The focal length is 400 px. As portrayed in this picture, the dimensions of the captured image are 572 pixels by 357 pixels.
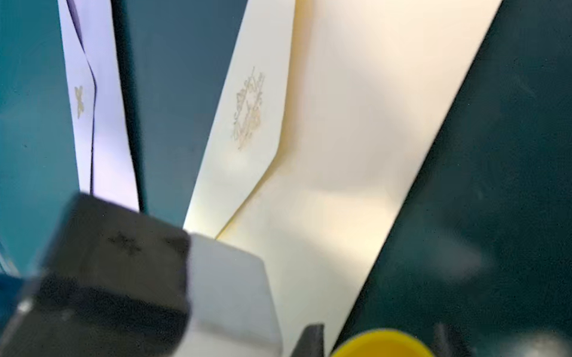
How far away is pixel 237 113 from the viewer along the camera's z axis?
0.198 m

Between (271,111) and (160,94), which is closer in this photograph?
(271,111)

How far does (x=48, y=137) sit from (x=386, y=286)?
40.7 centimetres

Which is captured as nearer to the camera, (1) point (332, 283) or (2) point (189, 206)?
(1) point (332, 283)

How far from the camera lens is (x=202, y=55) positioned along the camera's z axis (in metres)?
0.218

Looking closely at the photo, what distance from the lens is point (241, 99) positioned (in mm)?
195

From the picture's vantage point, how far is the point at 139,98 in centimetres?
28.0

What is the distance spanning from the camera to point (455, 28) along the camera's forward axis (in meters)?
0.109

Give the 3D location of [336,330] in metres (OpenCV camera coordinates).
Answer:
(0.021, 0.053, 0.161)

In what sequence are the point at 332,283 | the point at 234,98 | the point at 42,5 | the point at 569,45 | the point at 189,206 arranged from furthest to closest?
the point at 42,5, the point at 189,206, the point at 234,98, the point at 332,283, the point at 569,45

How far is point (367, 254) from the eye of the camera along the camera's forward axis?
14.5 cm

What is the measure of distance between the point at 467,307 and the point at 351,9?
101 mm

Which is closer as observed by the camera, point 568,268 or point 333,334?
point 568,268

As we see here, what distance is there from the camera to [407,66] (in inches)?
4.86

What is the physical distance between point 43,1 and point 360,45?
41.0cm

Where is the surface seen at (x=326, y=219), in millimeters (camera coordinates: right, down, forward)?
(17, 14, 159)

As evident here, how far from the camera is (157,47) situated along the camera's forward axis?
25.7 cm

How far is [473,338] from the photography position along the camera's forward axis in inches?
4.66

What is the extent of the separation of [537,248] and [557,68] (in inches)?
1.78

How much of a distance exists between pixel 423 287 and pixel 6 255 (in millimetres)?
628

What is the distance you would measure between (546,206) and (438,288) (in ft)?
0.141

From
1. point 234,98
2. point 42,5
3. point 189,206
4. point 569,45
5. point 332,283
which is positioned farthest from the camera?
point 42,5

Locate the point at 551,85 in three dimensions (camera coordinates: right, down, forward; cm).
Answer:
(6.9, -2.2, 9.2)
